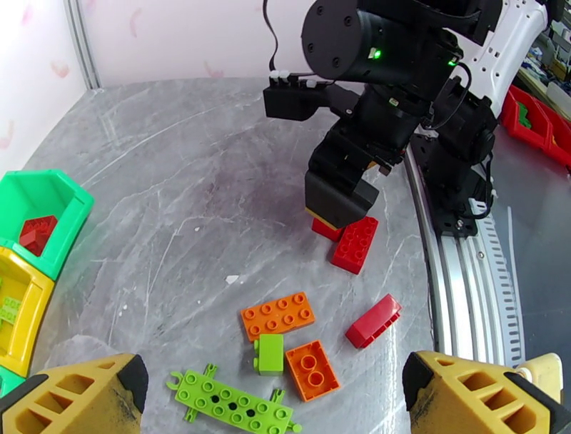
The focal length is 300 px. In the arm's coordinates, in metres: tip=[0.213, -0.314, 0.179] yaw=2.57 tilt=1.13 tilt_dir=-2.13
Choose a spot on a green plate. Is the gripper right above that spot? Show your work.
Green plate: pixel (232, 404)
Spot straight below the gripper: (280, 401)
Gap right in the picture: about -0.040 m
Gap up in the picture: about -0.004 m
Picture right, in the arm's axes = (cos(yaw), sin(yaw)) = (cos(2.57), sin(2.57)) = (-0.841, 0.541)
Picture up, in the arm's axes = (-sin(yaw), cos(yaw)) = (-0.541, -0.841)
Move = gap right * picture right + gap up * picture up = -0.040 * (-0.841, 0.541) + (-0.004) * (-0.541, -0.841) = (0.036, -0.018) m
New position = tip + move = (0.213, -0.314) + (0.036, -0.018) = (0.249, -0.332) m
Length of the move = sqrt(0.036^2 + (-0.018)^2) = 0.040 m
Lined up (within 0.02 m)? 0.040 >= 0.02, so no
